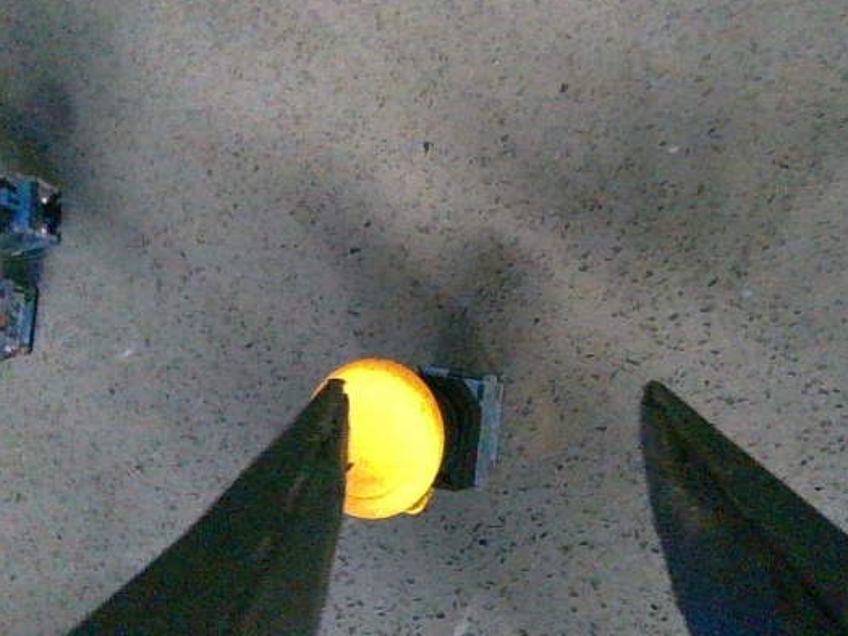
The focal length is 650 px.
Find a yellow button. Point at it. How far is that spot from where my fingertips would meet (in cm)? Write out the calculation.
Where the fingertips would meet: pixel (489, 400), depth ≈ 10.0 cm
Yellow button: pixel (397, 434), depth ≈ 14.0 cm
Ahead = object depth - fingertip depth = 14.0 - 10.0 = 4.0 cm
Right of the fingertips ≈ -1.7 cm
Down from the fingertips ≈ 1.6 cm
Distance = √(ahead² + right² + down²) = √(4.0² + (-1.7)² + 1.6²) = 4.6 cm
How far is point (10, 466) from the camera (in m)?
0.275
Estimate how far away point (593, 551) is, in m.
0.189
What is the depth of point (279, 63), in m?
0.268
